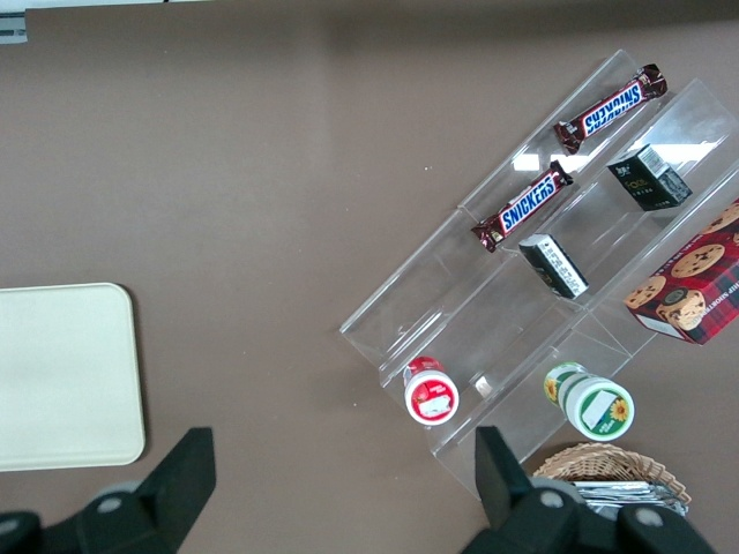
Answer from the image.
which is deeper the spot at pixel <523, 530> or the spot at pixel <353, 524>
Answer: The spot at pixel <353, 524>.
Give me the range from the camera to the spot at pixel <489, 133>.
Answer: 23.7 inches.
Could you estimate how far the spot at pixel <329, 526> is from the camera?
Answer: 25.0 inches.
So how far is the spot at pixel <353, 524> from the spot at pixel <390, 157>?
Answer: 19.8 inches.
